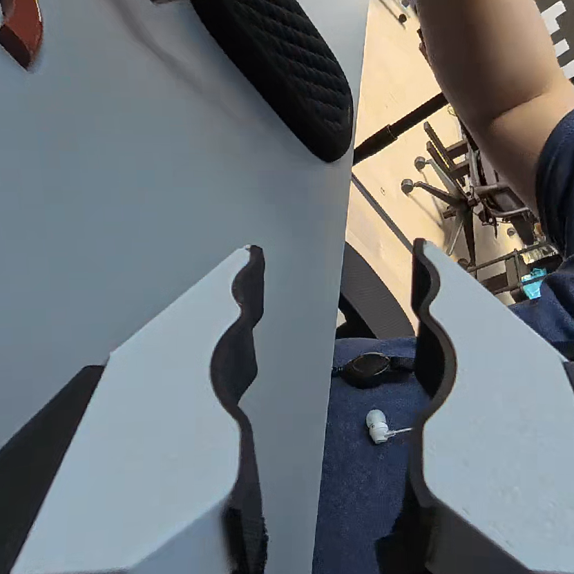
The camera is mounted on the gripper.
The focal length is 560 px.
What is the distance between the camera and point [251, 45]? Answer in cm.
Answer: 38.8 centimeters
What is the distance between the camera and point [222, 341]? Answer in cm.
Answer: 10.0 centimeters
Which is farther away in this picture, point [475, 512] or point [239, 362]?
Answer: point [239, 362]
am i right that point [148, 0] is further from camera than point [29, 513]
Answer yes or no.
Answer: yes
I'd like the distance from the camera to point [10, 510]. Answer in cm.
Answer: 7.4 centimeters
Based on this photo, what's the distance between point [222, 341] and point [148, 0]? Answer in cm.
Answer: 30.8 centimeters
